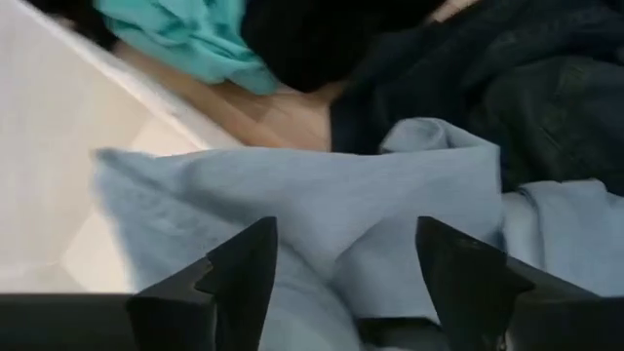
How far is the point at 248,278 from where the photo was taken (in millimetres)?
75

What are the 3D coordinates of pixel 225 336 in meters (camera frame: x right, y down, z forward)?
(-0.018, 0.032, 0.063)

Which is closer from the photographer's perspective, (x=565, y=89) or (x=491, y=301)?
(x=491, y=301)

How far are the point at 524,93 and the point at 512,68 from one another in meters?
0.027

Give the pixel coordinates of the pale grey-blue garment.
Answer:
(322,211)

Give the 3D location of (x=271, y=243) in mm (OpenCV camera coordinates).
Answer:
(-13, 20, 94)

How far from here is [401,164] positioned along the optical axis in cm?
19.1

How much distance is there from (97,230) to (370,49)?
46.3 cm

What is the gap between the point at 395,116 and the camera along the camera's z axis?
1.092 feet

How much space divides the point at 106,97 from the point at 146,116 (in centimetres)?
6.0

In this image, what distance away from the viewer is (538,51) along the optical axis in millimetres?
305

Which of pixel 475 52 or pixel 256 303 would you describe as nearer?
pixel 256 303

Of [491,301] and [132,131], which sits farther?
[132,131]

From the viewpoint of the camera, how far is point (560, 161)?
0.322 m

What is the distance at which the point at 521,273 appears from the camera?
0.064 metres

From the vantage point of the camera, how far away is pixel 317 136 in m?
0.425

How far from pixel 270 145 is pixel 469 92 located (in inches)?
10.01

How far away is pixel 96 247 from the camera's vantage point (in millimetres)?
467
